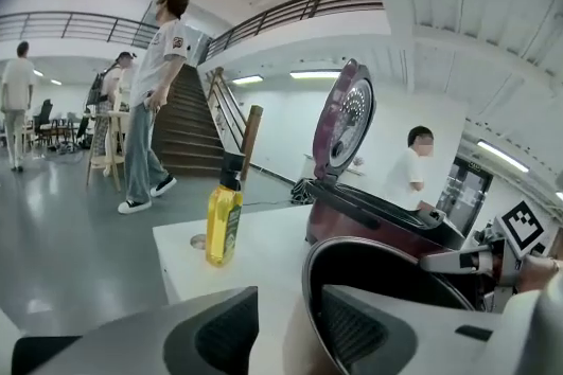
The photo places the small yellow bottle at a depth of 10 in.
The breadth of the small yellow bottle is about 2 in.
